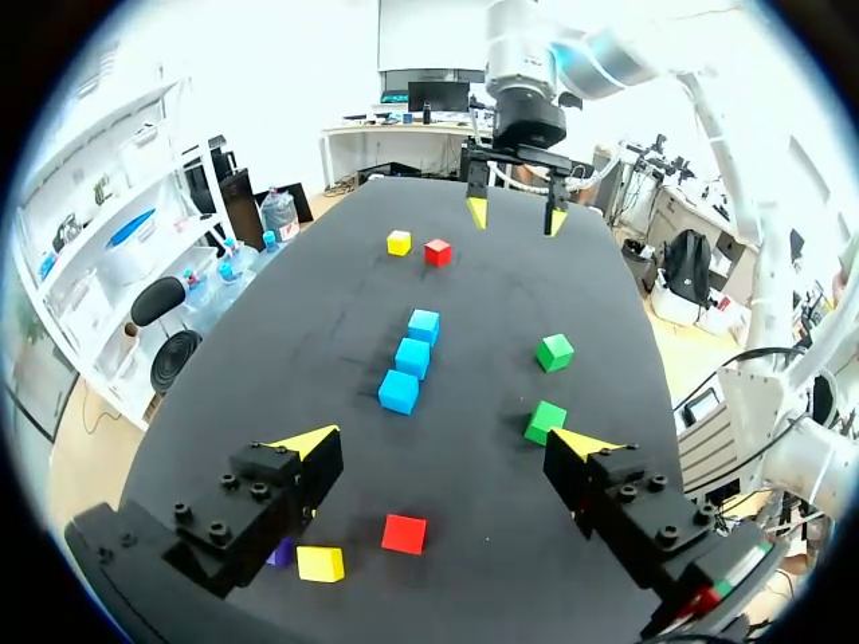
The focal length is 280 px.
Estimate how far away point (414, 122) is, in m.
2.05
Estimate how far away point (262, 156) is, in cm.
168.5
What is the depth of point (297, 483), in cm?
6.6
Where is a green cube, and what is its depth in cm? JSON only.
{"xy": [546, 416], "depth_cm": 24.5}
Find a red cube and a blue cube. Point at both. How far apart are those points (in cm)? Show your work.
Red cube: at (404, 530), depth ≈ 17.5 cm
Blue cube: at (397, 392), depth ≈ 25.9 cm
Difference in the image plane ≈ 9.6 cm
Depth difference = 25.9 − 17.5 = 8.4 cm
Straight-line distance = √(difference in the image plane² + depth difference²) = √(9.6² + 8.4²) = 12.8 cm
